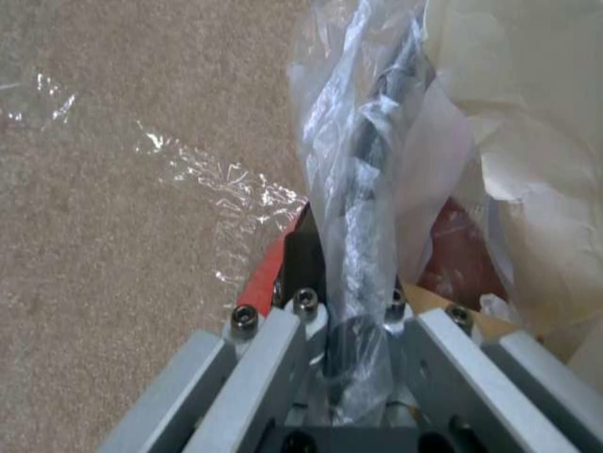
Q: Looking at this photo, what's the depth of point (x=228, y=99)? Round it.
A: 38 cm.
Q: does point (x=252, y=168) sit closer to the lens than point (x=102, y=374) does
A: No.
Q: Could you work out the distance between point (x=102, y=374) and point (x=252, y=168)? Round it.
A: 22 cm.
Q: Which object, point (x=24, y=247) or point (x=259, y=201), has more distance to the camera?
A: Point (x=259, y=201).
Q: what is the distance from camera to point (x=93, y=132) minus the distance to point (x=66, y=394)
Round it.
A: 5 cm.
